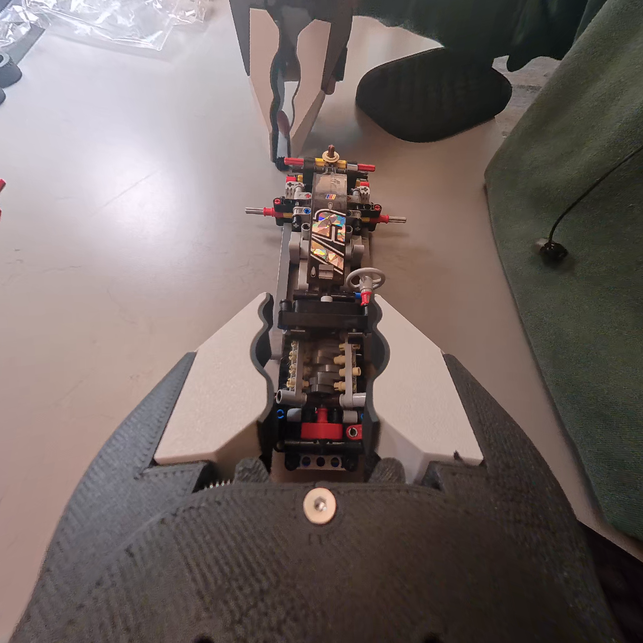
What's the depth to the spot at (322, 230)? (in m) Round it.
0.17 m.
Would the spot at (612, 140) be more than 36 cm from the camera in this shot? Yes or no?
No.
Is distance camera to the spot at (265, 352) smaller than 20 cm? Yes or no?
Yes.
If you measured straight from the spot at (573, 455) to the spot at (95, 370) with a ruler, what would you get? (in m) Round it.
0.32 m.
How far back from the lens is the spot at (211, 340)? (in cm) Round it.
10 cm.
